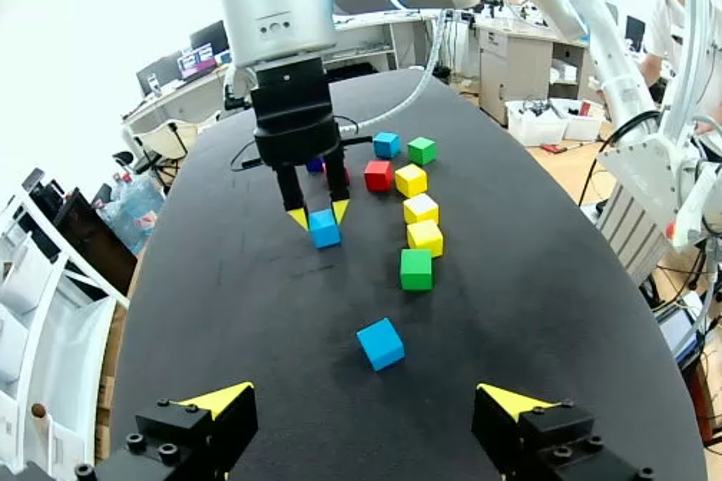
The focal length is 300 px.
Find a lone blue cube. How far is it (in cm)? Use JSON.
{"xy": [378, 344], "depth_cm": 24.8}
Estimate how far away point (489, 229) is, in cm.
33.7
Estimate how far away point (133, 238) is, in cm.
167.7
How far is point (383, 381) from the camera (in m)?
0.257
